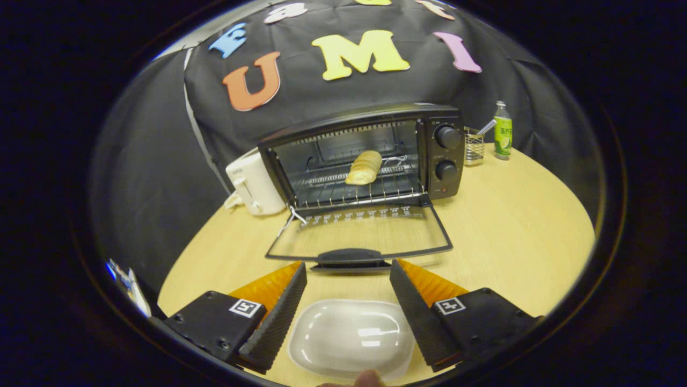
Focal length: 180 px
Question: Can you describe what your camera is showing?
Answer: Two gripper fingers reach toward a black toaster oven with its door down and a piece of bread inside, on a light wooden table with a white dish in front and colourful letters on a dark backdrop behind.

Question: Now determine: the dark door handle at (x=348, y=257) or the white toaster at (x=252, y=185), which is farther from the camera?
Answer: The white toaster

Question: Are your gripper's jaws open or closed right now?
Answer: The gripper's jaws are open.

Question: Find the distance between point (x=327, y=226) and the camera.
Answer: Approximately 30.5 centimetres

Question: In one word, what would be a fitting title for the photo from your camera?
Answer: Baking

